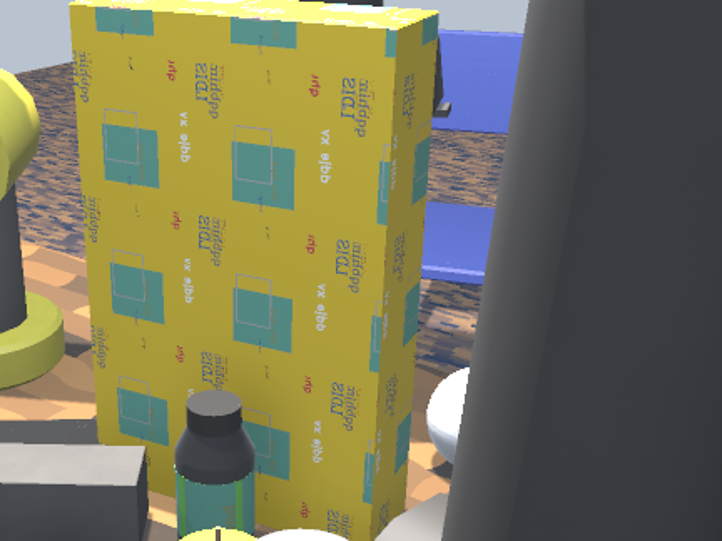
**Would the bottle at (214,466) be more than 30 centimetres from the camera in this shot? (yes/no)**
Yes.

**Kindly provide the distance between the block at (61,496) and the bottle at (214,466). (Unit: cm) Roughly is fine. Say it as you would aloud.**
Nine centimetres.

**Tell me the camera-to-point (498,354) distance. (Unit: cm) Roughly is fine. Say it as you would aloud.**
Twenty-six centimetres.

